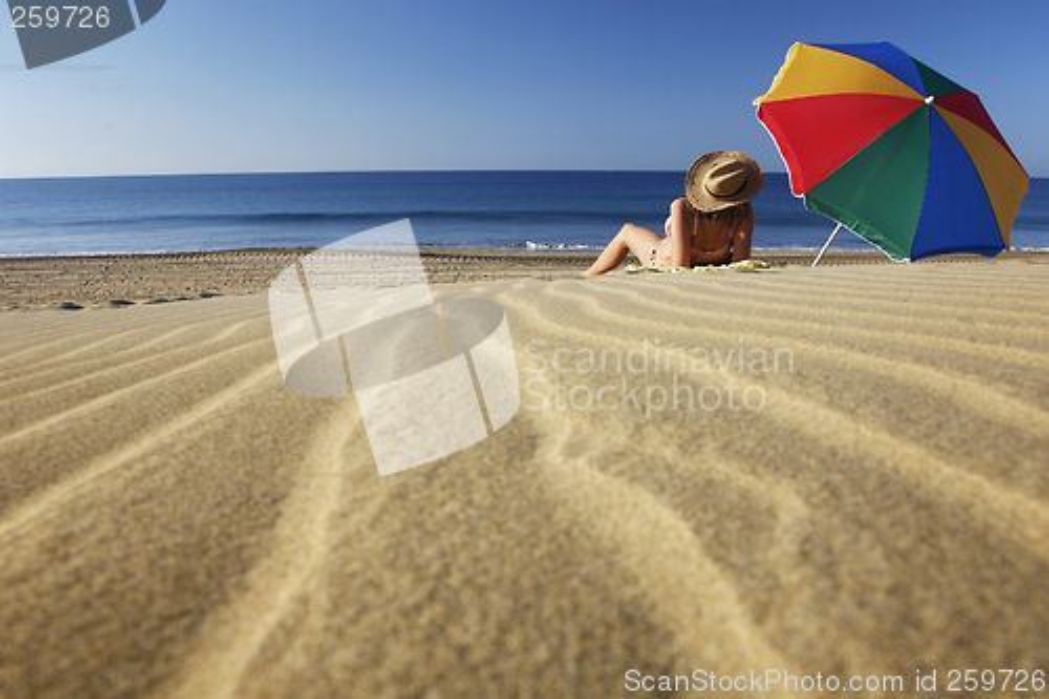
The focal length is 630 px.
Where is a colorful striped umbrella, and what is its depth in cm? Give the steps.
Pixel: (892, 152)
Endpoints: (777, 76), (1010, 227)
Span in pixels = sqrt((1010 - 777)^2 + (227 - 76)^2) = 278 px
Actual span ≈ 135.1 cm
Depth = focal length * actual span / span in pixels = 630 * 135.1 / 278 = 306.2 cm
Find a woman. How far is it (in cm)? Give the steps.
Pixel: (697, 219)
Endpoints: (586, 276), (764, 177)
Span in pixels = sqrt((764 - 586)^2 + (276 - 177)^2) = 204 px
Actual span ≈ 99.1 cm
Depth = focal length * actual span / span in pixels = 630 * 99.1 / 204 = 306.0 cm
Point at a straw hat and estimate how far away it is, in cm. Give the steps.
Pixel: (722, 181)
Endpoints: (684, 189), (760, 173)
Span in pixels = sqrt((760 - 684)^2 + (189 - 173)^2) = 78 px
Actual span ≈ 35.8 cm
Depth = focal length * actual span / span in pixels = 630 * 35.8 / 78 = 289.2 cm
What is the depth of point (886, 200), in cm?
309.4
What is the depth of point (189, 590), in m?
0.890
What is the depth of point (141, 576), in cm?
89.9
